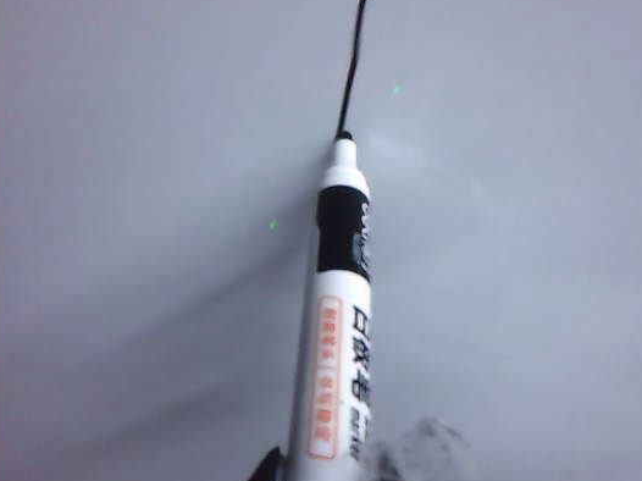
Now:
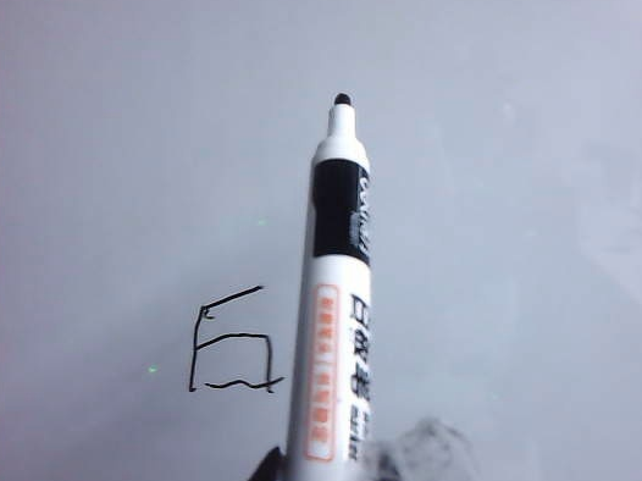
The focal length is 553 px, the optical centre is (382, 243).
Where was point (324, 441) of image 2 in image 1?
moved
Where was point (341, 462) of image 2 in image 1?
moved
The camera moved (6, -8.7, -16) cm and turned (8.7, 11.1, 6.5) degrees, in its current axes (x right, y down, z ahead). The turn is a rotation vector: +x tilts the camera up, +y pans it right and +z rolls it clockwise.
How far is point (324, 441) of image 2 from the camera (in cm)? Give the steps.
Match in image 1: it moved, so can't triangulate
Depth by eye ≈ 9.0 cm
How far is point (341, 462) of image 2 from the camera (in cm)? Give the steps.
Match in image 1: it moved, so can't triangulate
Depth by eye ≈ 8.8 cm
